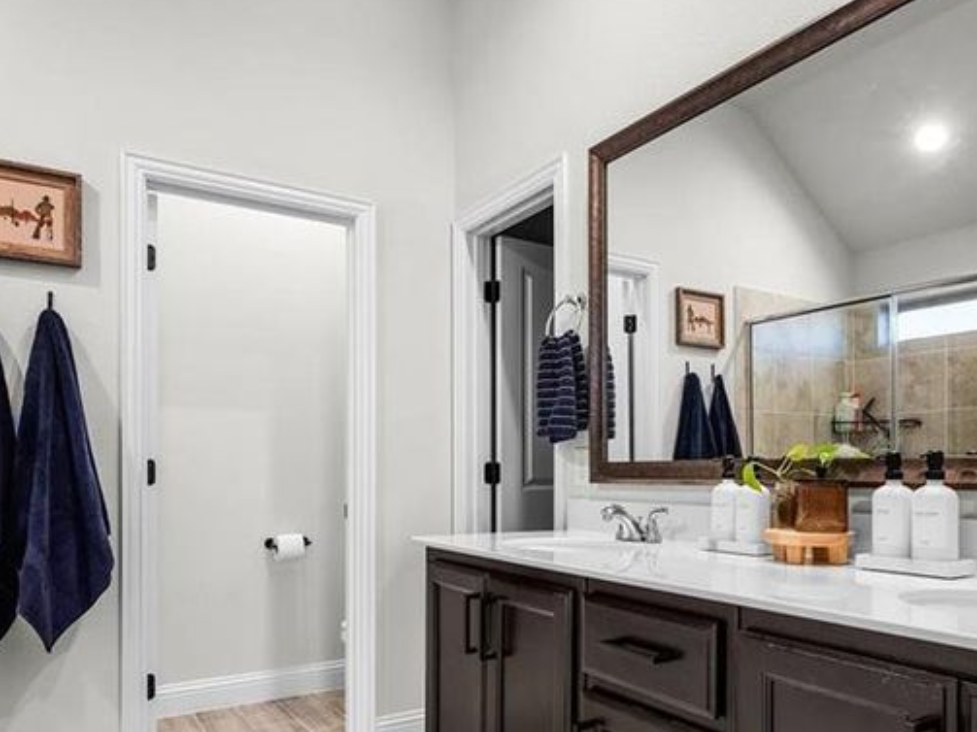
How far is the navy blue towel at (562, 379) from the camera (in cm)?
243.6
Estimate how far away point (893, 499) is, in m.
1.474
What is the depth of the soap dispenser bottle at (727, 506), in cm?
183.0
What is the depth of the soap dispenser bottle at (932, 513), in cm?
139.6
